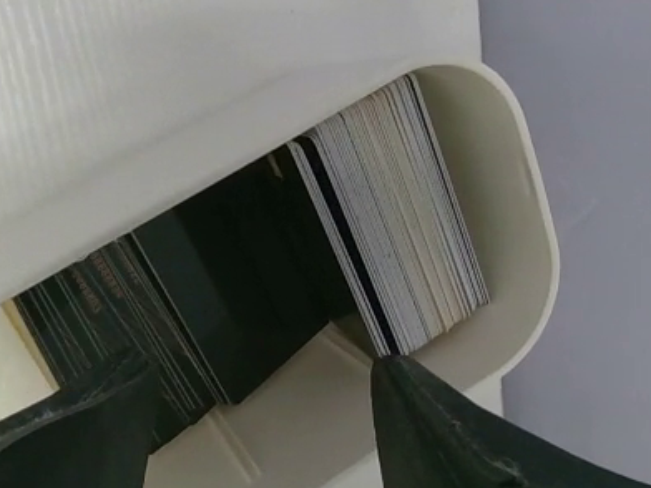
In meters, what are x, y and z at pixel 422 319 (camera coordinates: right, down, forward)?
(0.033, 0.026, 0.226)

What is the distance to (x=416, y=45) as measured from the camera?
0.270m

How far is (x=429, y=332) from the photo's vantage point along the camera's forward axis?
0.226 m

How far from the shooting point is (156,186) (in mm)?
175

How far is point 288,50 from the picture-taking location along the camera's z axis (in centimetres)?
24.7

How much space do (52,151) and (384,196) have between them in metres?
0.112

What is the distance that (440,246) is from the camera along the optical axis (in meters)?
0.225

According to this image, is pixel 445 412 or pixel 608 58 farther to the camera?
pixel 608 58

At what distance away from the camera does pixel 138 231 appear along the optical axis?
0.713ft

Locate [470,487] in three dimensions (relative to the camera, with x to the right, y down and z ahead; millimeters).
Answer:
(18, 30, 79)

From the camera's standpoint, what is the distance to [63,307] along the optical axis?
213 millimetres

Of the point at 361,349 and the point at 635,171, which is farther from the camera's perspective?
the point at 635,171

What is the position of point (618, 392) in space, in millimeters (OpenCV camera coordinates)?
(143, 73, 327)

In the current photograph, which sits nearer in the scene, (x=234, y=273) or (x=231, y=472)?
(x=231, y=472)

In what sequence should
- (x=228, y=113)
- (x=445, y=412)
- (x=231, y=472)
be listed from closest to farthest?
(x=445, y=412), (x=231, y=472), (x=228, y=113)

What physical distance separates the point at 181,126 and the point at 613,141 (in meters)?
0.186

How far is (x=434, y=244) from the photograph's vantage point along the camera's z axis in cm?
22.4

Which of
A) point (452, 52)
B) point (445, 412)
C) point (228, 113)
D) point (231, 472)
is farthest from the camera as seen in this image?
point (452, 52)

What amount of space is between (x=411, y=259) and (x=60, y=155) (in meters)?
0.124

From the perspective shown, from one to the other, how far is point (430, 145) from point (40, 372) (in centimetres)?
15.8

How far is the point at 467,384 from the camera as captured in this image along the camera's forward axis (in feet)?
0.694

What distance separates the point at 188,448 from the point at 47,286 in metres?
0.075

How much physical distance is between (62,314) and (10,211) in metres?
0.039
